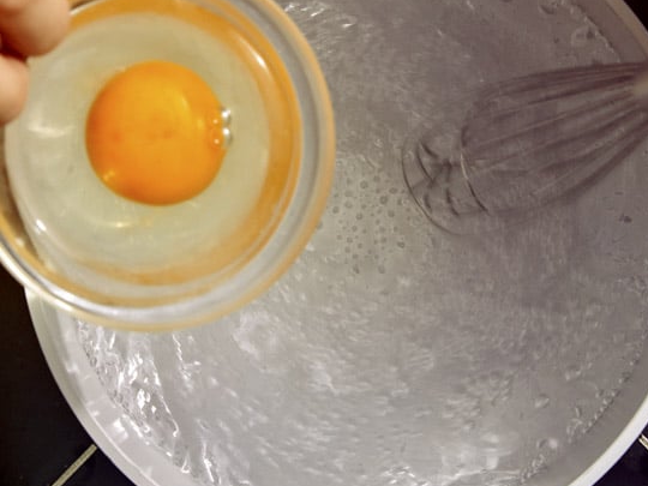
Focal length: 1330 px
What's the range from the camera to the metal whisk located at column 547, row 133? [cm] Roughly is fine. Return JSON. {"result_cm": 41}
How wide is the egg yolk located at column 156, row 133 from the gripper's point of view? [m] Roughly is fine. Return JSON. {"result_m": 0.04}
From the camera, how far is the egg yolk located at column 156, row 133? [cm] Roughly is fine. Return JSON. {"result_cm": 34}
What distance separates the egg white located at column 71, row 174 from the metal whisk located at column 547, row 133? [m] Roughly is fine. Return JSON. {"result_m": 0.15}
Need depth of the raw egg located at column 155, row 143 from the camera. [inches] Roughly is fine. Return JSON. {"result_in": 13}
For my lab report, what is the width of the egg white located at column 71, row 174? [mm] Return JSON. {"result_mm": 74}
